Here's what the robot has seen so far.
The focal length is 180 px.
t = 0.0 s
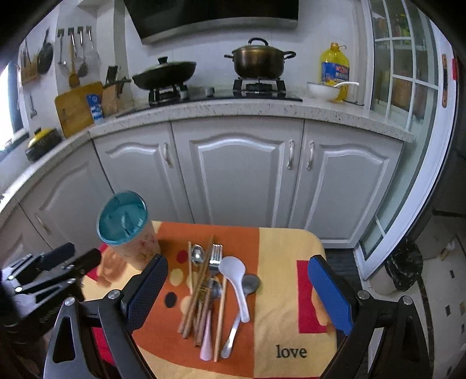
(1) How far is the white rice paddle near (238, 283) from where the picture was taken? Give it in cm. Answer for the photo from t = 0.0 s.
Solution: 33 cm.
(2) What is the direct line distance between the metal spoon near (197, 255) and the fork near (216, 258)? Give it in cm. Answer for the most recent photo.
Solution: 4 cm.
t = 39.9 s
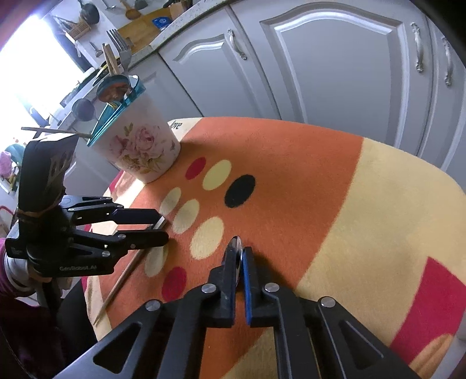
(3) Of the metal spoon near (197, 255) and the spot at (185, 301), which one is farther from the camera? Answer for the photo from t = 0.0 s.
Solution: The metal spoon near (197, 255).
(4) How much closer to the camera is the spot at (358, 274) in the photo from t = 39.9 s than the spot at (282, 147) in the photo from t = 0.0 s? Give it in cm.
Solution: 47 cm.
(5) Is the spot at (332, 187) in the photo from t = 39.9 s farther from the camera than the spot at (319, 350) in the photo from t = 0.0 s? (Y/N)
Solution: N.
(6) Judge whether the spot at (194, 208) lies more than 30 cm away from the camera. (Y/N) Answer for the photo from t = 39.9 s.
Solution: N.
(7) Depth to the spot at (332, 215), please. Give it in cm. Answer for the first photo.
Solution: 73 cm.
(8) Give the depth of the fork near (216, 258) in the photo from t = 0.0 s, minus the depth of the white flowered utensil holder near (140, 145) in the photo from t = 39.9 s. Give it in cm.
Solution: 18 cm.
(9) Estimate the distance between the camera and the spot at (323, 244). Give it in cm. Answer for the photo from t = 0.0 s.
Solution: 86 cm.
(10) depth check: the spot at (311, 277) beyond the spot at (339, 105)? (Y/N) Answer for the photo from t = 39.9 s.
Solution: N.
